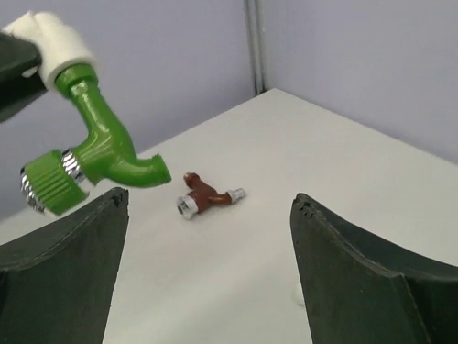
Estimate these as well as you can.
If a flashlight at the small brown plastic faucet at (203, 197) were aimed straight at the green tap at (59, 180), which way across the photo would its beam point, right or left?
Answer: left
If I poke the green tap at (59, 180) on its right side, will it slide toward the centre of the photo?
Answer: no
